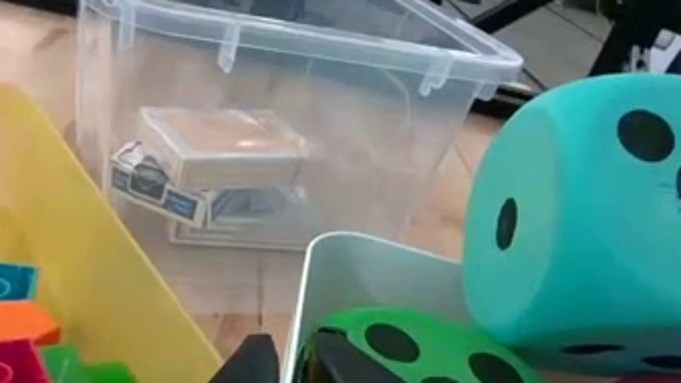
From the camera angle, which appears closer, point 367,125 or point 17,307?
point 17,307

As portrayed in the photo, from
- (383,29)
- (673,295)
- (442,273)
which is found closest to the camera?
(673,295)

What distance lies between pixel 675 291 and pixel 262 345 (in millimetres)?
137

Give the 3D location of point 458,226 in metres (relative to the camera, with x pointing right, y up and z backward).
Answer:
(0.082, -0.026, -0.489)

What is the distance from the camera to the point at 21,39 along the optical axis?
58.3cm

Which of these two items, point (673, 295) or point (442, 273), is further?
point (442, 273)

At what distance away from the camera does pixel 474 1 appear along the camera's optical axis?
1239 millimetres

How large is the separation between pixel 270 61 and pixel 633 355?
0.513 feet

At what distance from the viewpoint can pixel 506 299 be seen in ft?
0.716

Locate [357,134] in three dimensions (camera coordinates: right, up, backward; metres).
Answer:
(0.006, 0.025, -0.293)

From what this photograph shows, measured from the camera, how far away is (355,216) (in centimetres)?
33.5

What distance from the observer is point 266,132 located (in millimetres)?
276

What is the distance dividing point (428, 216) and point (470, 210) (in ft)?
0.755

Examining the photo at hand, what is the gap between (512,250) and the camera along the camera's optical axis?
22.0 cm

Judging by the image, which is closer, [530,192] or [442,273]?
[530,192]

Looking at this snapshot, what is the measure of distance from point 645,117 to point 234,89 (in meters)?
0.138

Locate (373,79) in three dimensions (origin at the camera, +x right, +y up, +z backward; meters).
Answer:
(0.012, 0.044, -0.271)

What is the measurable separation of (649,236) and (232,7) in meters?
0.366

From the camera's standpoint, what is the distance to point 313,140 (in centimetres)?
28.7

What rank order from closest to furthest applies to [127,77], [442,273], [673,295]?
[673,295], [127,77], [442,273]

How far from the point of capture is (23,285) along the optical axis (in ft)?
0.848

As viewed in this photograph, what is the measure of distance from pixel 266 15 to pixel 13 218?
25.0cm

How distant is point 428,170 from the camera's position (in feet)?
1.055
